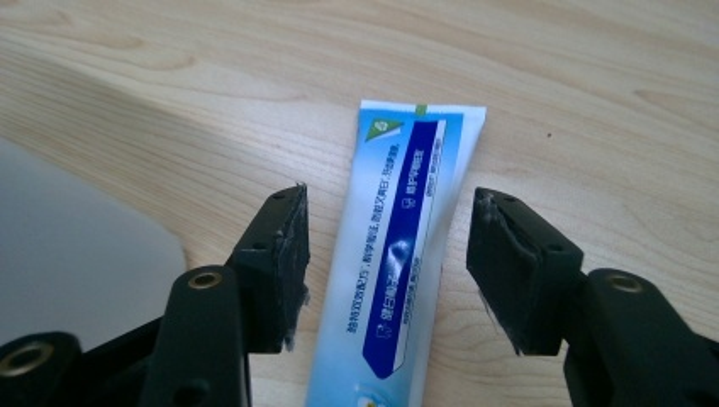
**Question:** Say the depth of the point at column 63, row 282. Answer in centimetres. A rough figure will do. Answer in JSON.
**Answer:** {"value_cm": 13}

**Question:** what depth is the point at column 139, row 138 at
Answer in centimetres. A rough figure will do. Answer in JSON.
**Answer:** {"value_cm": 18}

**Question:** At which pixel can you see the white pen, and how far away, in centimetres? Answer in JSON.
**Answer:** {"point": null, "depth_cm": null}

